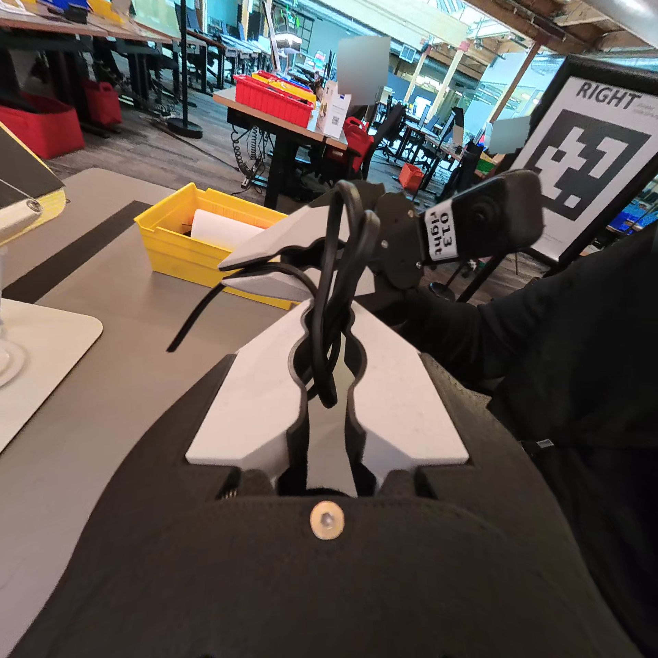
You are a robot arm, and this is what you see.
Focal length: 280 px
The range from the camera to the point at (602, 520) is 26.3 cm.
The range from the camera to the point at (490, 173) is 231.9 cm.
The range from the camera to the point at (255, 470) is 6.1 cm.
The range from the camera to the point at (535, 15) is 482.4 cm.
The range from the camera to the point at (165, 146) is 274.9 cm.
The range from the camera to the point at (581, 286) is 34.2 cm.
